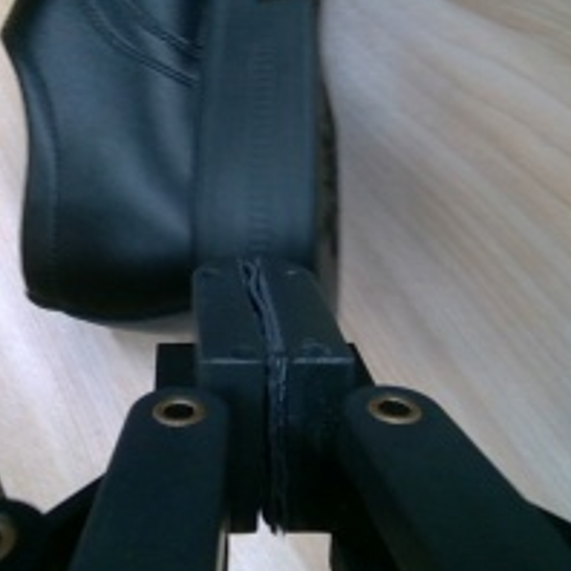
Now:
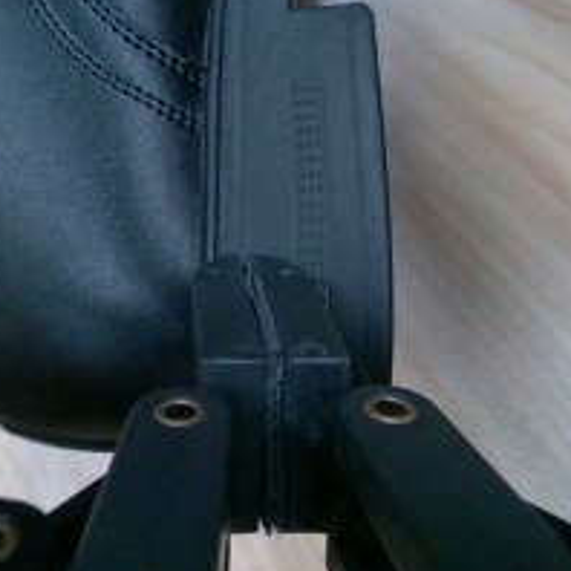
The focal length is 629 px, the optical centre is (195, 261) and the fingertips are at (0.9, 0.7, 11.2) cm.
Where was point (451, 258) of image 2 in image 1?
[424, 210]
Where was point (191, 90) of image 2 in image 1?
[191, 61]
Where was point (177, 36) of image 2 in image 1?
[183, 27]
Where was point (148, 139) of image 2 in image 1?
[165, 95]
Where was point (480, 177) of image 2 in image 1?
[450, 148]
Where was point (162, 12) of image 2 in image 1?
[174, 13]
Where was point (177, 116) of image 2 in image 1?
[182, 79]
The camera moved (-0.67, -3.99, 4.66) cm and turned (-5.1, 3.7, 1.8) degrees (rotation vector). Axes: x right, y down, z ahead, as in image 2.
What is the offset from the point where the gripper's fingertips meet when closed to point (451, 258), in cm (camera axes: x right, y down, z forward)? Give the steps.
In image 1: (424, 210)
Lens distortion: small
Corrected for the turn = (424, 210) rotated by (5.1, -3.7, -1.8) degrees = (379, 148)
Disparity in y = 148 - 258 = -110 px
Pixels from centre = 148 - 261 = -113 px
Depth = (focal length · move down - pixels from centre · move ahead) / disparity = (629 · (-3.99) - (-113) · 4.66) / (-110) = (-2509.71 - (-526.58)) / (-110) = -1983.13 / (-110) = 18.0 cm
Right of the camera = (x - centre x) · depth / focal length = (451 - 195) · 18.0 / 629 = 7.3 cm
Down from the camera = (y - centre y) · depth / focal length = (258 - 261) · 18.0 / 629 = -0.1 cm
From the fingertips = (right, down, depth) - fingertips = (7.3, -0.1, 18.0) - (0.9, 0.7, 11.2) = (6.4, -0.8, 6.8) cm
Is that point where the fingertips would close? no
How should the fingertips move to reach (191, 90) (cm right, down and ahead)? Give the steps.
In image 1: (191, 61)
Lens distortion: small
Corrected for the turn = (191, 61) rotated by (5.1, -3.7, -1.8) degrees = (142, -2)
Disparity in y = -2 - 90 = -92 px
Pixels from centre = -2 - 261 = -263 px
Depth = (focal length · move down - pixels from centre · move ahead) / disparity = (629 · (-3.99) - (-263) · 4.66) / (-92) = (-2509.71 - (-1225.58)) / (-92) = -1284.13 / (-92) = 14.0 cm
Right of the camera = (x - centre x) · depth / focal length = (191 - 195) · 14.0 / 629 = -0.1 cm
Down from the camera = (y - centre y) · depth / focal length = (90 - 261) · 14.0 / 629 = -3.8 cm
From the fingertips = (right, down, depth) - fingertips = (-0.1, -3.8, 14.0) - (0.9, 0.7, 11.2) = (-1.0, -4.5, 2.8) cm
Is that point where the fingertips would close? no
